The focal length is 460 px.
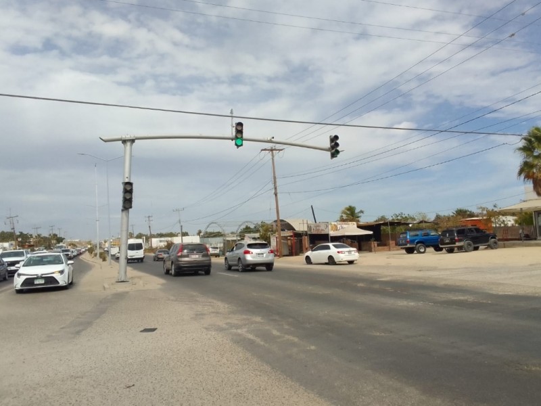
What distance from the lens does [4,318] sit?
1162 centimetres

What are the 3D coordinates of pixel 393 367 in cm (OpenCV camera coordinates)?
(165, 222, 622)

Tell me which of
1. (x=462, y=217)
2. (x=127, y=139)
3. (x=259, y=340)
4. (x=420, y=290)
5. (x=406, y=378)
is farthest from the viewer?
(x=462, y=217)

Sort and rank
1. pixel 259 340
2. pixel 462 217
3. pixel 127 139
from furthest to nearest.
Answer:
pixel 462 217, pixel 127 139, pixel 259 340

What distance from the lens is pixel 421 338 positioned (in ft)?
25.6

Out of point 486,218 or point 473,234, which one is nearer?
point 473,234

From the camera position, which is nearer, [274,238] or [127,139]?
[127,139]

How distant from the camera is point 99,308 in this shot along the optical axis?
496 inches

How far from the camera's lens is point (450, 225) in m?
53.0

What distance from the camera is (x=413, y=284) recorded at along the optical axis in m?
15.6

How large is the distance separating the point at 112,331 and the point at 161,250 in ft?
154

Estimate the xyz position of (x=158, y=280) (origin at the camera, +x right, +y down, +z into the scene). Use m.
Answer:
(-5.38, 3.73, 22.22)

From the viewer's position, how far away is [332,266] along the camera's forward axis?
28.5 metres

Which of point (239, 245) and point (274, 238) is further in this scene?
point (274, 238)

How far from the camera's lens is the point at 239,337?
8.51 metres

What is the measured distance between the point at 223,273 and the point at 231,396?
68.2ft

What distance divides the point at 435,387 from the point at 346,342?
8.09 feet

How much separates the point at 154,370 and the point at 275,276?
15.7 m

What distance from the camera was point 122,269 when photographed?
19.5 meters

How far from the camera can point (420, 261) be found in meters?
26.9

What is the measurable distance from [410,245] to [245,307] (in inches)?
1057

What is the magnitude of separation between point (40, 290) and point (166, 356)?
43.5ft

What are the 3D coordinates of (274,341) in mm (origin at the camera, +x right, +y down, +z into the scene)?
(65, 2431, 8117)
